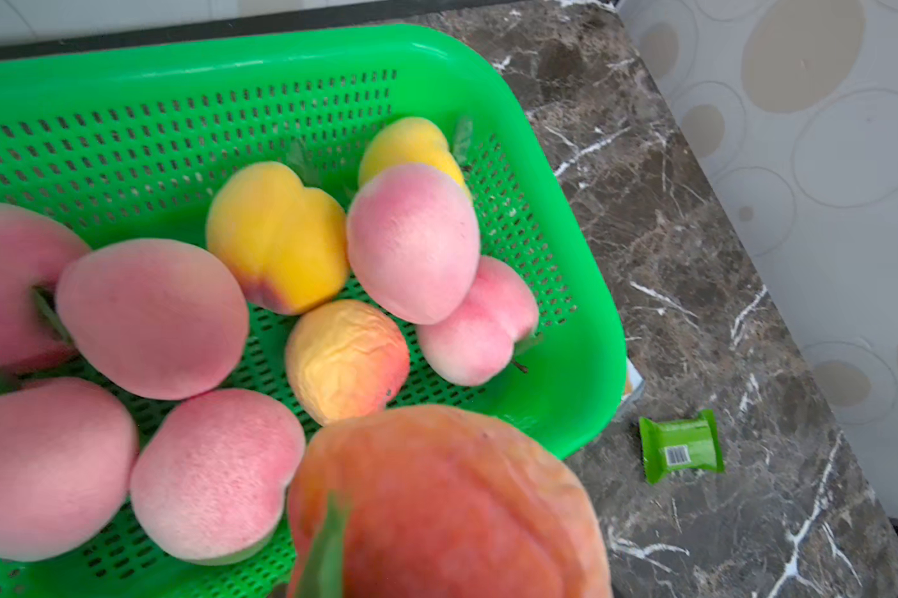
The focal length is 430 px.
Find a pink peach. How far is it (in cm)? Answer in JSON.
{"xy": [410, 223], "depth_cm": 21.6}
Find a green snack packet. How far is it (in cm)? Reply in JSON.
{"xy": [679, 444], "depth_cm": 37.5}
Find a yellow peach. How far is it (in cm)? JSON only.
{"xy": [274, 220], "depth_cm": 23.5}
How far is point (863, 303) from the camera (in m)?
0.477
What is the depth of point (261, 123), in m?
0.261
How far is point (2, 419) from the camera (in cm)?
17.8
